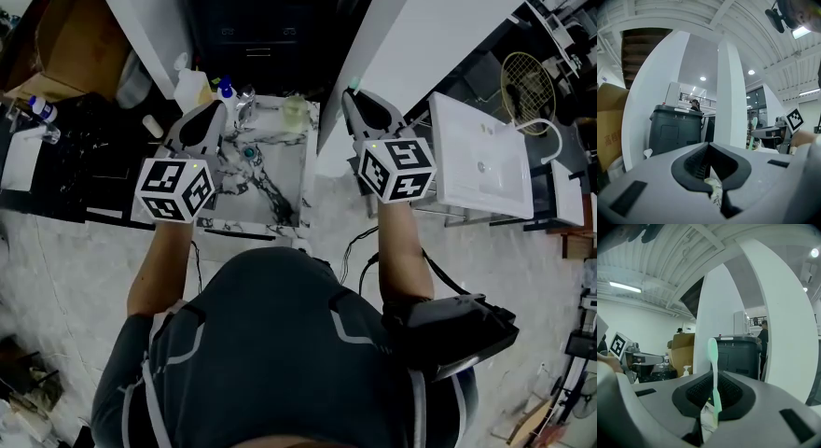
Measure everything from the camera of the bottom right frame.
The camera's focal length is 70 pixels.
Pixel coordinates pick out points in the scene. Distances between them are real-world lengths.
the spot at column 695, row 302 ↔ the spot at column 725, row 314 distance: 1.25 metres
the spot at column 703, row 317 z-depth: 0.95 metres
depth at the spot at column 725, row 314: 1.42 metres
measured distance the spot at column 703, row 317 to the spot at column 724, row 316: 0.61 metres
